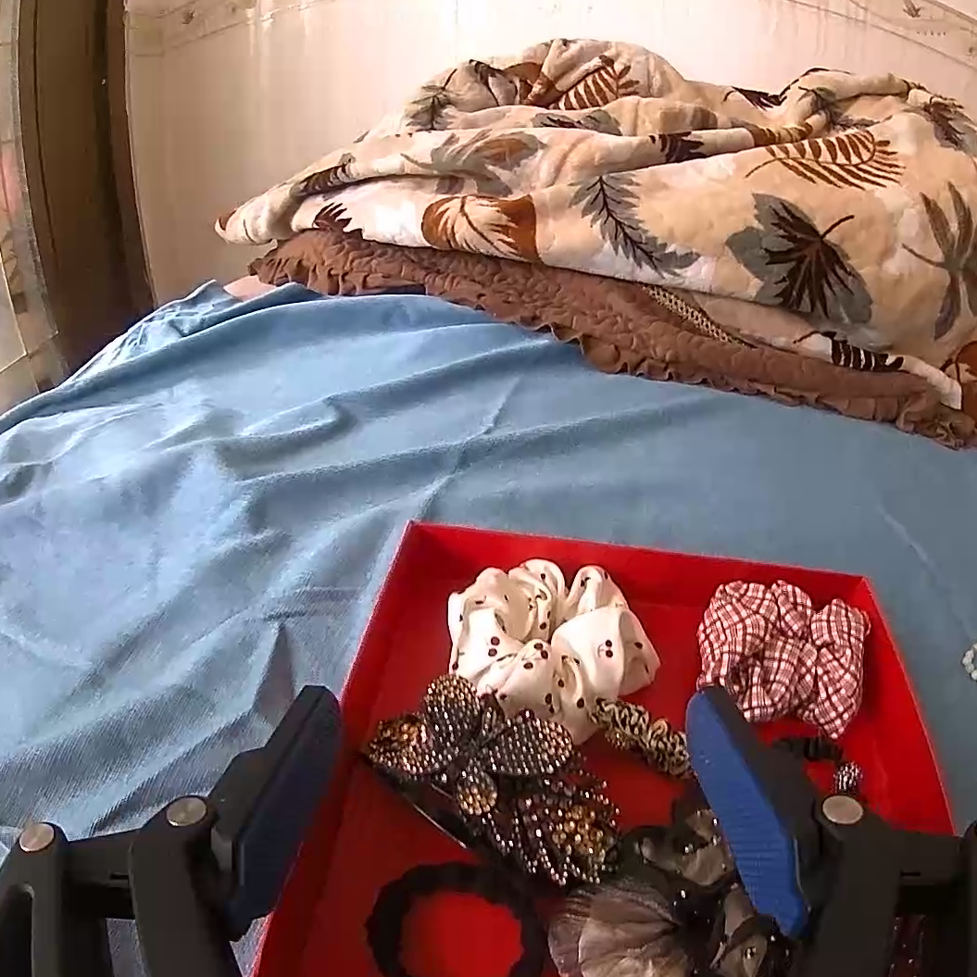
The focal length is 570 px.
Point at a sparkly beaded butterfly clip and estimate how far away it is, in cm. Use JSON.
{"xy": [497, 781], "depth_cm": 15.5}
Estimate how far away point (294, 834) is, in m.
0.079
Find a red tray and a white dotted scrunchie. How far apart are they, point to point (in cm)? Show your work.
Red tray: pixel (306, 957), depth ≈ 14.1 cm
White dotted scrunchie: pixel (554, 647), depth ≈ 22.1 cm
Gap in the image plane ≈ 12.6 cm
Depth gap = 22.1 − 14.1 = 8.0 cm
Distance = √(gap in the image plane² + depth gap²) = √(12.6² + 8.0²) = 14.9 cm
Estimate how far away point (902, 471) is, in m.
0.406
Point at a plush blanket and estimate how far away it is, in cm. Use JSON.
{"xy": [857, 204], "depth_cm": 37.3}
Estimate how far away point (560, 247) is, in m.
0.451
